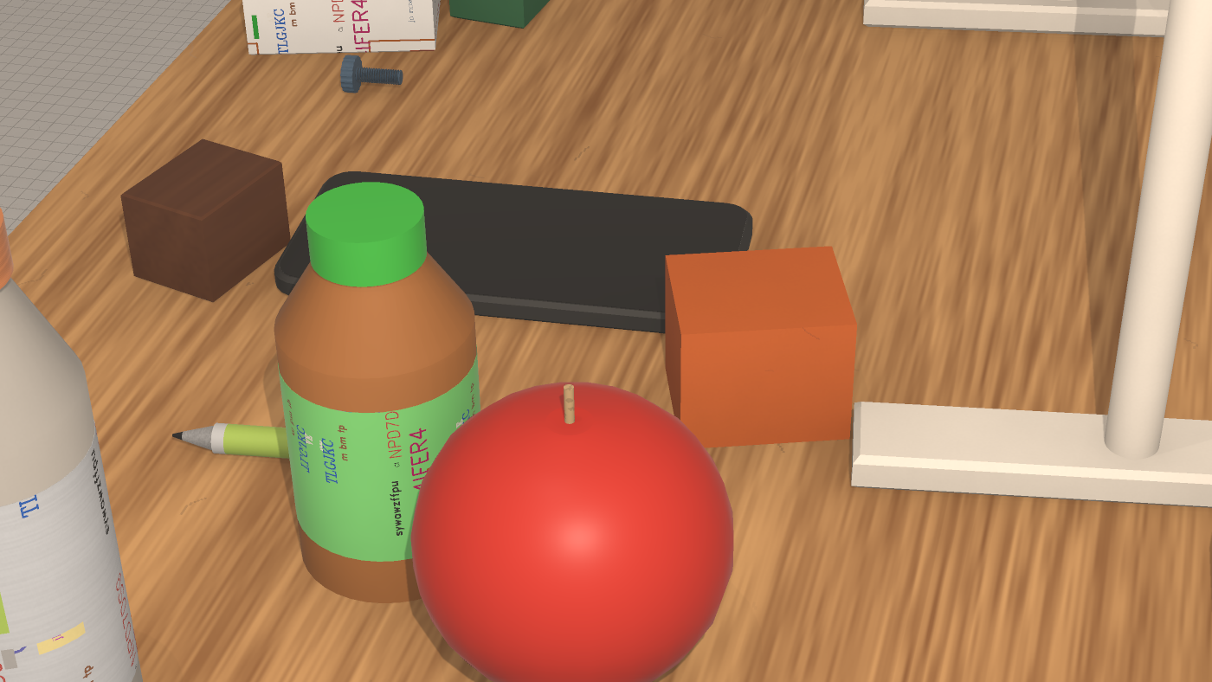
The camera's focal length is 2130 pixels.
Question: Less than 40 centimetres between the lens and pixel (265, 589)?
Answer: No

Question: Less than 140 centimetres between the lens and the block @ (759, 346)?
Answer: Yes

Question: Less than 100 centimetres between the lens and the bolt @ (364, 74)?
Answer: Yes

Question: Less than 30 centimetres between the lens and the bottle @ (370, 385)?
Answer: No

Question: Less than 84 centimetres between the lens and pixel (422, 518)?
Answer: Yes

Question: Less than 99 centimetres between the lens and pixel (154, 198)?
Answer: Yes

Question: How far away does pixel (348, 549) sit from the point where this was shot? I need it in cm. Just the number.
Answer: 57.1

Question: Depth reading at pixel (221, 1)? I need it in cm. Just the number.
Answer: 235.4

